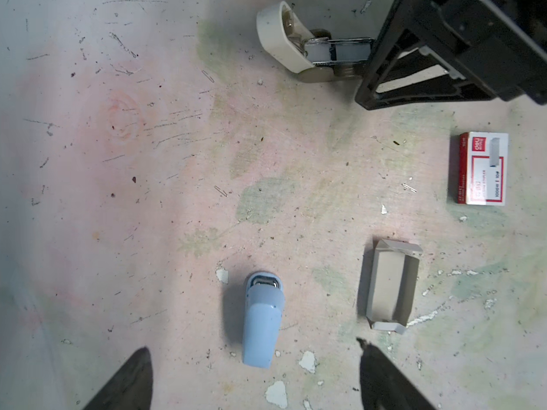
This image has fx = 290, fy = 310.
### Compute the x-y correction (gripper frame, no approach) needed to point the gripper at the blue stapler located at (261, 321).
0.3 inches to the right, 3.1 inches down.

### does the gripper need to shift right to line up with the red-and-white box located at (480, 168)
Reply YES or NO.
YES.

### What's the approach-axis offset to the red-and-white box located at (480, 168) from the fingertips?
5.5 inches.

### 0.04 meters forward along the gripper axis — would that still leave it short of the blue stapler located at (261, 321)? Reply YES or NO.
YES.

